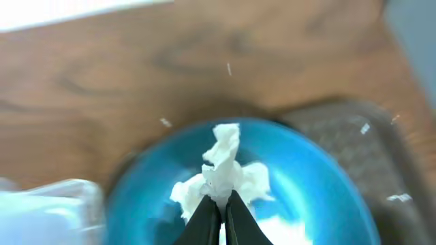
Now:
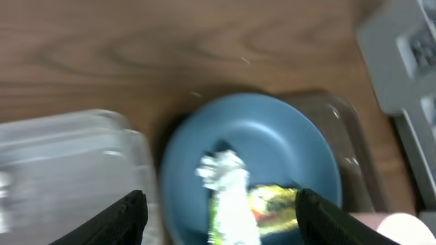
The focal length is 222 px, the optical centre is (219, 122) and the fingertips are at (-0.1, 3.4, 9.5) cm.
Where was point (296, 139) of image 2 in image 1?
[302, 177]
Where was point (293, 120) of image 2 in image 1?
[294, 150]
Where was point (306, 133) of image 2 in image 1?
[315, 167]
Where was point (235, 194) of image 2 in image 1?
out of view
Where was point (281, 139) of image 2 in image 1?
[283, 177]
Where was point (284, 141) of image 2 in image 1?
[287, 180]
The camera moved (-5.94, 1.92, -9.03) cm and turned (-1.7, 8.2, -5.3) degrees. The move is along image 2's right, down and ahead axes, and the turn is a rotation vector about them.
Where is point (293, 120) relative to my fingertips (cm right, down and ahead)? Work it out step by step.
Match in image 1: (294, 150)
Lens distortion: small
Without the rotation = (294, 150) rotated by (1.7, -8.2, 5.3) degrees = (257, 148)
Shift in x = 257 − 293 = -36 px
Pixels from centre = 257 − 219 = 38 px
Depth = (focal length × move right − pixels from centre × move ahead) ÷ shift = (222 × (-5.94) − 38 × (-9.03)) ÷ (-36) = (-1318.68 − (-343.14)) ÷ (-36) = -975.54 ÷ (-36) = 27.1 cm
Right of the camera = (x − centre x) × depth ÷ focal length = (293 − 219) × 27.1 ÷ 222 = 9.0 cm
Down from the camera = (y − centre y) × depth ÷ focal length = (120 − 122) × 27.1 ÷ 222 = -0.2 cm
From the fingertips = (right, down, depth) − fingertips = (9.0, -0.2, 27.1) − (-0.1, 3.4, 9.5) = (9.1, -3.6, 17.6) cm
Would the fingertips close on that exact spot? no
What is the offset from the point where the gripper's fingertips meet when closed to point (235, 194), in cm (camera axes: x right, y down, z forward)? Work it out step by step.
Match in image 1: out of view, so can't triangulate
Depth by eye ≈ 25.0 cm
Right of the camera = (x − centre x) × depth ÷ focal length = (235 − 219) × 25.0 ÷ 222 = 1.8 cm
Down from the camera = (y − centre y) × depth ÷ focal length = (194 − 122) × 25.0 ÷ 222 = 8.1 cm
From the fingertips = (right, down, depth) − fingertips = (1.8, 8.1, 25.0) − (-0.1, 3.4, 9.5) = (1.9, 4.7, 15.5) cm
Would the fingertips close on that exact spot? no
